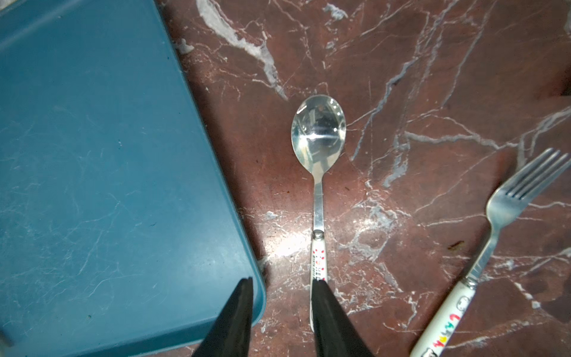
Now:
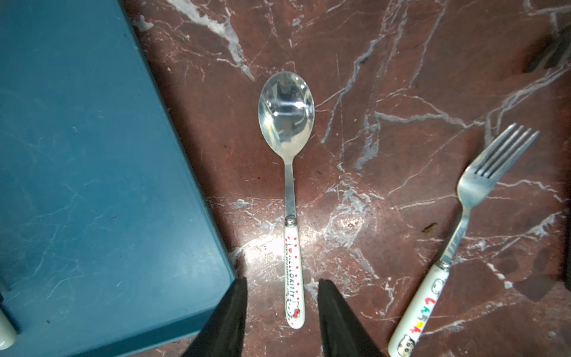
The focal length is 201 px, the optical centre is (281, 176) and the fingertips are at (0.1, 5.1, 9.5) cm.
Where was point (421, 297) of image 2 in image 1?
[445, 312]
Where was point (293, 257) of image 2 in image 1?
[321, 269]
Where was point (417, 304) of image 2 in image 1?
[440, 318]
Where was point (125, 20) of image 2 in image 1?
[170, 44]
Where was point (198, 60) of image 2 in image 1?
[234, 81]
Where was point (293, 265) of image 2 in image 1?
[320, 276]
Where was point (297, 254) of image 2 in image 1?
[324, 266]
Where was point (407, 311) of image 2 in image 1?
[430, 324]
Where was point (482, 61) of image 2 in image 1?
[518, 84]
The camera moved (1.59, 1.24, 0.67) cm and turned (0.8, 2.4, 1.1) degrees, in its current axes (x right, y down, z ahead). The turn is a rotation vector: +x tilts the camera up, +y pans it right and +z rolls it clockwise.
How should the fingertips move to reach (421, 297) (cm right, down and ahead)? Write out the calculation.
Same point in image 1: (445, 312)
Lens distortion: small
Corrected for the turn = (445, 312) rotated by (-0.8, -2.4, -1.1) degrees = (435, 309)
Shift in x = 435 − 421 = 14 px
Pixels from centre = 435 − 281 = 154 px
Depth = (focal length × move right − pixels from centre × move ahead) / shift = (201 × 1.59 − 154 × 0.67) / 14 = (319.59 − 103.18) / 14 = 216.41 / 14 = 15.5 cm
Right of the camera ≈ 10.9 cm
Down from the camera ≈ 8.7 cm
From the fingertips = (right, down, depth) − fingertips = (10.9, 8.7, 15.5) − (0.1, 5.1, 9.5) = (10.8, 3.6, 6.0) cm
Would closing now pinch that exact spot? no
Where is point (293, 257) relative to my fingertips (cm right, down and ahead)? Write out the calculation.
Same point in image 1: (321, 269)
Lens distortion: small
Corrected for the turn = (321, 269) rotated by (-0.8, -2.4, -1.1) degrees = (314, 271)
Shift in x = 314 − 293 = 21 px
Pixels from centre = 314 − 281 = 33 px
Depth = (focal length × move right − pixels from centre × move ahead) / shift = (201 × 1.59 − 33 × 0.67) / 21 = (319.59 − 22.11) / 21 = 297.48 / 21 = 14.2 cm
Right of the camera ≈ 0.9 cm
Down from the camera ≈ 5.4 cm
From the fingertips = (right, down, depth) − fingertips = (0.9, 5.4, 14.2) − (0.1, 5.1, 9.5) = (0.8, 0.3, 4.7) cm
Would closing now pinch that exact spot? no
